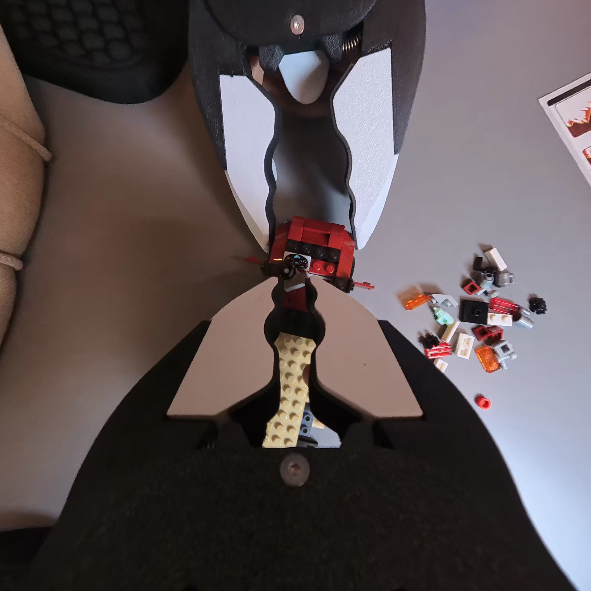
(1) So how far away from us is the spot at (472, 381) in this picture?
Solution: 17.5 cm
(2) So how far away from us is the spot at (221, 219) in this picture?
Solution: 19.0 cm
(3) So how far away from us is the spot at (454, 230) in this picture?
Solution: 18.1 cm
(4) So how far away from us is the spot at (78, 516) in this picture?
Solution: 4.6 cm
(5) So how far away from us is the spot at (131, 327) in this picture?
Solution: 18.8 cm
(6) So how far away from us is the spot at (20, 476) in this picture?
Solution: 18.5 cm
